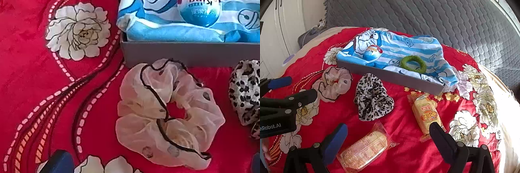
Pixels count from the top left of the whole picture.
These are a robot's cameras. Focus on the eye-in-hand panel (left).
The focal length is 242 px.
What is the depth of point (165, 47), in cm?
23.2
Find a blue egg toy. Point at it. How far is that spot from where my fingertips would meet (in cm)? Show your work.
Where the fingertips would meet: at (164, 148), depth ≈ 13.1 cm
Blue egg toy: at (199, 5), depth ≈ 25.4 cm
Ahead = object depth − fingertip depth = 25.4 − 13.1 = 12.3 cm
Right of the fingertips ≈ 3.8 cm
Down from the fingertips ≈ -12.2 cm
Distance = √(ahead² + right² + down²) = √(12.3² + 3.8² + (-12.2)²) = 17.7 cm
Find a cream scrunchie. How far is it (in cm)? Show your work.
Position in the image: (169, 119)
Opposite edges: (119, 96), (218, 131)
Size in pixels = √((218 − 119)² + (131 − 96)²) = 105 px
Physical size ≈ 8.2 cm
Depth = focal length × physical size ÷ size in pixels = 242 × 8.2 ÷ 105 = 18.9 cm
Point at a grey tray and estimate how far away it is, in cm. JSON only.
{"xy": [239, 54], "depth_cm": 24.0}
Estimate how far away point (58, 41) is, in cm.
27.5
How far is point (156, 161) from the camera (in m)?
0.153
